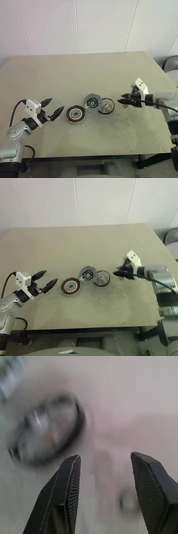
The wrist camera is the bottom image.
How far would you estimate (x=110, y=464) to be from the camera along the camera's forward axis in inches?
4.75

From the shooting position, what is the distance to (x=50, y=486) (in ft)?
0.223

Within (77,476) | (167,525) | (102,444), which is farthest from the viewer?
(102,444)

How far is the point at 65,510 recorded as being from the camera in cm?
6.0

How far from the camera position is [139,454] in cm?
9.2

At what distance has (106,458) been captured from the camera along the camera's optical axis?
0.125 m

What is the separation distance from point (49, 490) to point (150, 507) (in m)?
0.048

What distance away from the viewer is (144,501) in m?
0.075

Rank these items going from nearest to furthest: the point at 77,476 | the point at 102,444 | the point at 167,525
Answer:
the point at 167,525
the point at 77,476
the point at 102,444

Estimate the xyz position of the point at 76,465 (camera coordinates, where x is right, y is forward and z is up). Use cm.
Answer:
(-0.7, 8.2, -1.2)

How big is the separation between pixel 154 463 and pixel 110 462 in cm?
5.1

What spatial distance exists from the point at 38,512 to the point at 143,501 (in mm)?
53

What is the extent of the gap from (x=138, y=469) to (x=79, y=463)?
1.37 inches

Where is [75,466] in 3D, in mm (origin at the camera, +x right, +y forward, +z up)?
(-7, 80, -12)

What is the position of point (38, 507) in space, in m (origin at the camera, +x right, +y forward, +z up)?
(-0.021, 0.061, -0.026)

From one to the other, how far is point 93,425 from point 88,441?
0.062ft

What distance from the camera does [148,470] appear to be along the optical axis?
0.071 m

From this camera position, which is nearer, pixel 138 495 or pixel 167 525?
pixel 167 525

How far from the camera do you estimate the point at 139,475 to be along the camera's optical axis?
0.081 meters

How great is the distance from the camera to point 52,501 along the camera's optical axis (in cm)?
6.1

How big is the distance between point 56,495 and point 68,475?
0.46 inches
